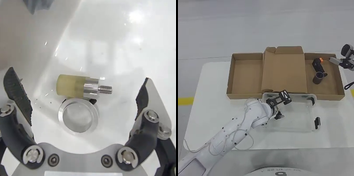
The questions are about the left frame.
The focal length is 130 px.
Query: Determine the physical width of the short threaded stud at [81, 87].
A: 1.1 inches B: 2.1 inches
Result: A
Query: What is the maximum extent of the short threaded stud at [81, 87]?
A: 15.9 inches B: 2.8 inches C: 4.9 inches D: 8.8 inches
Result: B
Query: Please report the distance between the lens and the short threaded stud at [81, 87].
A: 9.1 inches B: 6.0 inches
Result: B
